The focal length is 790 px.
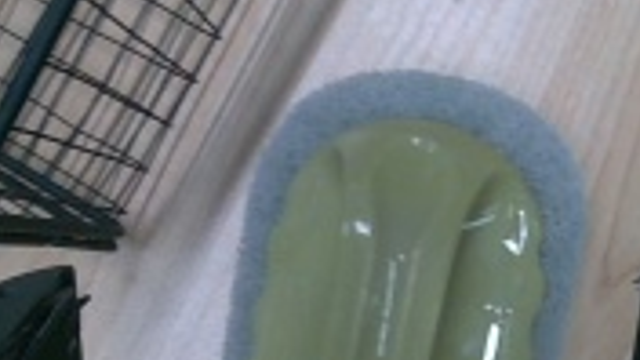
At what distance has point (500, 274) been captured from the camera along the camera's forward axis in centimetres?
17.3

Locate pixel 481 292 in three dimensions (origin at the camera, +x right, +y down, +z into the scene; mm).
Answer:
(35, 25, 172)

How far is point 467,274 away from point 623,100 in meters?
0.066

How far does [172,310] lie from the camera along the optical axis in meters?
0.217

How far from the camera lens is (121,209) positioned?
21.1cm

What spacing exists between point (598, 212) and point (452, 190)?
0.052 metres

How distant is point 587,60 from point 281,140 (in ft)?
0.258

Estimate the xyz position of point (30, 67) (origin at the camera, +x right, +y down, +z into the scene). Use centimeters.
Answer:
(-4.9, -1.9, 13.4)

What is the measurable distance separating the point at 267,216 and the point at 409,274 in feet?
0.166

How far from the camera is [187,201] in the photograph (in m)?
0.219

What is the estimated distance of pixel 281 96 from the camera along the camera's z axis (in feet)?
0.712

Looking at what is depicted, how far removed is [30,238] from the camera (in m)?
0.162

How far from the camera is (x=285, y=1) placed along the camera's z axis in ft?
0.718

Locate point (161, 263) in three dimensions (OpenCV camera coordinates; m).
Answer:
(-0.044, 0.023, 0.218)

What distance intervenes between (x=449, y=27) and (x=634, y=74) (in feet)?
0.154

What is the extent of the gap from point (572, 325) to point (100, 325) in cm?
12.8

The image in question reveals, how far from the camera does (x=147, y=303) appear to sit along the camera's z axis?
0.218 meters

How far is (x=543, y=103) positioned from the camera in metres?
0.205
